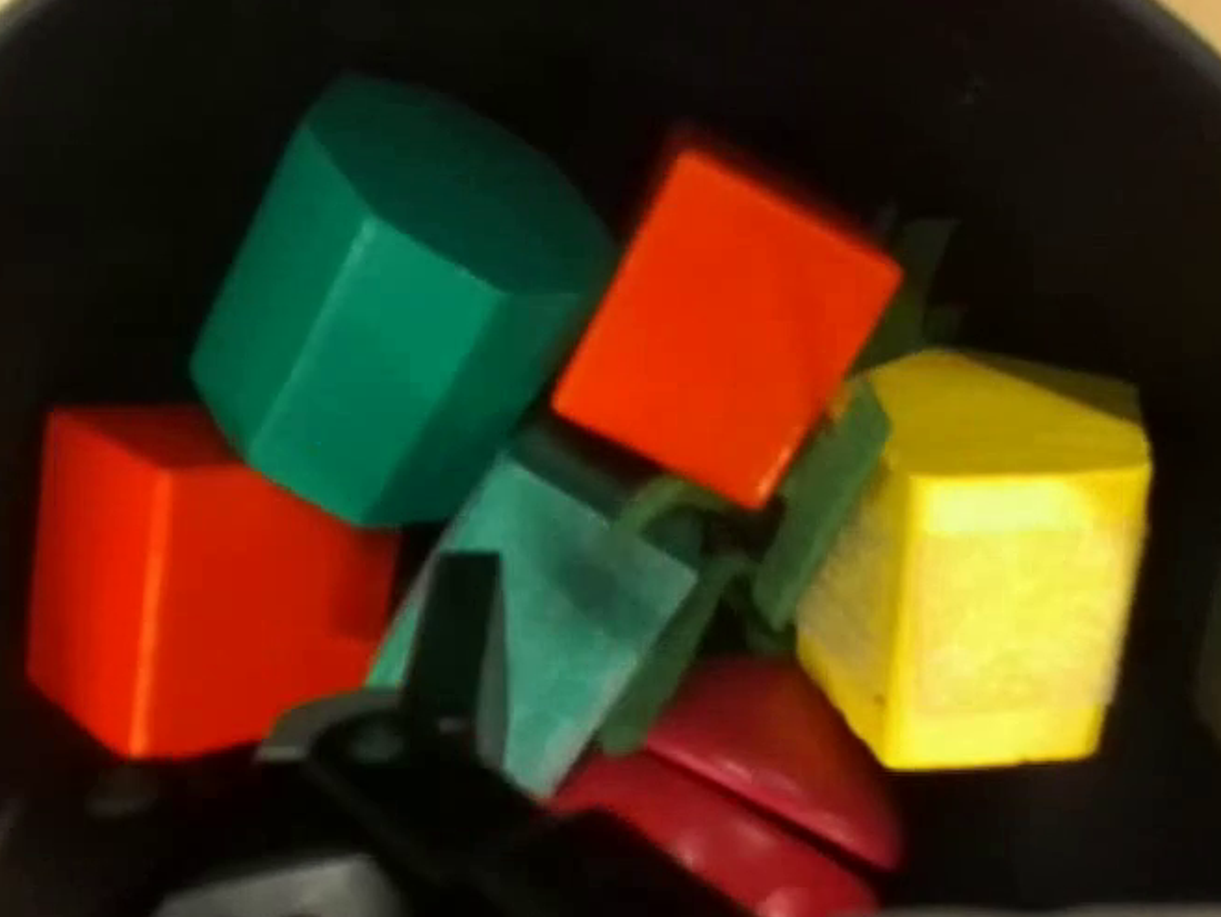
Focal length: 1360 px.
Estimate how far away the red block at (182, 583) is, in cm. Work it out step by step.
Physical size: about 4.3 cm
Endpoints: (32, 569), (390, 604)
Apparent size = sqrt((390 - 32)^2 + (604 - 569)^2) = 360 px
Depth = focal length * physical size / apparent size = 1360 * 4.3 / 360 = 16.2 cm
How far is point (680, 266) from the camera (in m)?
0.147
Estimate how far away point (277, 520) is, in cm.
16.3
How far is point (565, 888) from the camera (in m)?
0.089
